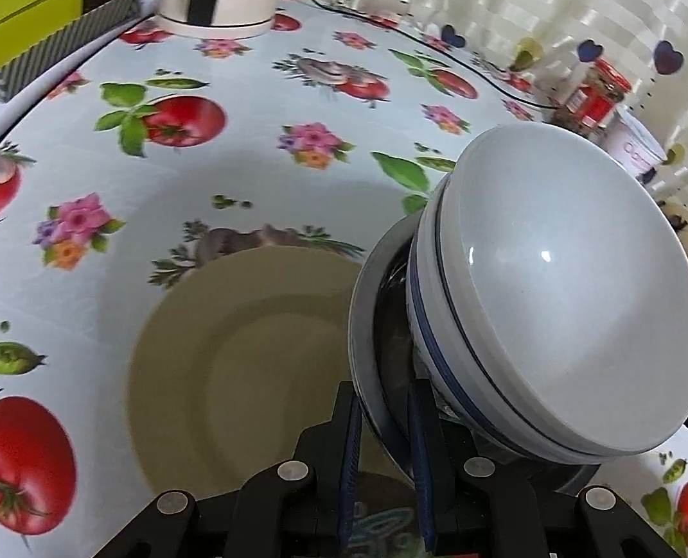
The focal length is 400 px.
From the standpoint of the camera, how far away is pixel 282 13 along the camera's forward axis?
0.432 m

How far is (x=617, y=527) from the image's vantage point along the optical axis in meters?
0.048

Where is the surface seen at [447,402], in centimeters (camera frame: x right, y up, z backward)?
(2.9, -3.5, -10.6)

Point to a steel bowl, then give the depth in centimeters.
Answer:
[373, 324], 12.8 centimeters

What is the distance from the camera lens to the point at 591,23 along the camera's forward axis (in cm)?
41.4

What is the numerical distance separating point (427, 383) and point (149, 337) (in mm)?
109

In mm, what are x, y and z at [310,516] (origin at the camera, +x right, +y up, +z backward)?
(-7, -46, -67)

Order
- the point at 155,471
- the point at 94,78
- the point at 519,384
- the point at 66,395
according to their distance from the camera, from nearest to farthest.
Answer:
the point at 519,384 → the point at 155,471 → the point at 66,395 → the point at 94,78

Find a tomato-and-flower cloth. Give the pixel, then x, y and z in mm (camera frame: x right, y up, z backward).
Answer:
(177, 118), at (-128, 121, -264)

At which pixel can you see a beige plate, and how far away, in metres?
(229, 362), 0.162 metres

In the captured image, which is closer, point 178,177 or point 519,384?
point 519,384

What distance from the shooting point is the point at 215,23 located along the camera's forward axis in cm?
33.1

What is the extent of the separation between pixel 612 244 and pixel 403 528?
5.55 inches

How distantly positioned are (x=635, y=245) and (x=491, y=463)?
0.111 metres

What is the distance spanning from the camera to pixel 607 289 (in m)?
0.126

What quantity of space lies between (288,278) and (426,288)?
9.5cm

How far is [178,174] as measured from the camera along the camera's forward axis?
0.236 metres

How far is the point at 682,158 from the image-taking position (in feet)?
1.767

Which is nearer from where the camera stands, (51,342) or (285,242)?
(51,342)

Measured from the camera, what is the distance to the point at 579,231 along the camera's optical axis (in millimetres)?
130
